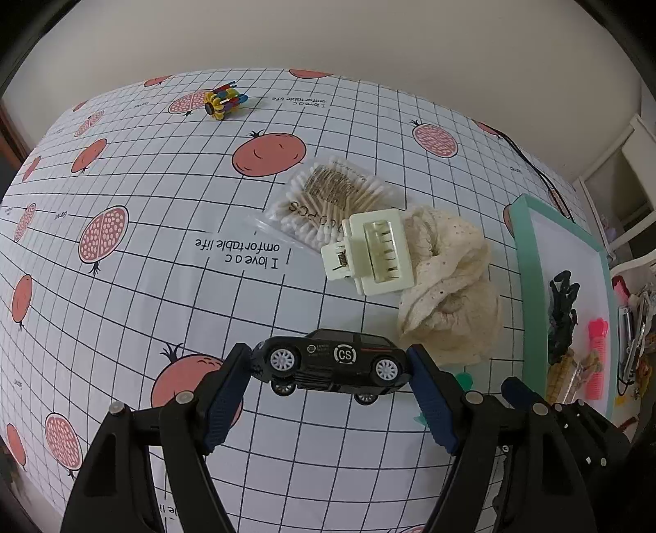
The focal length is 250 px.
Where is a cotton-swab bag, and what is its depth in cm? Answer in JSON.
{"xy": [328, 205], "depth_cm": 15.9}
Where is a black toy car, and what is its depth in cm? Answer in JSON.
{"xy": [332, 363], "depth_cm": 9.7}
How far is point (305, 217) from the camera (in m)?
0.163
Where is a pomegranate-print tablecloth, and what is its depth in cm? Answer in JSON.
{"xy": [164, 312], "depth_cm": 15.3}
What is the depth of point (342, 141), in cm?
22.7
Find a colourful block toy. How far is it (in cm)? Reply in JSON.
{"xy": [224, 103], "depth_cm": 20.4}
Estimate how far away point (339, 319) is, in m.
0.168
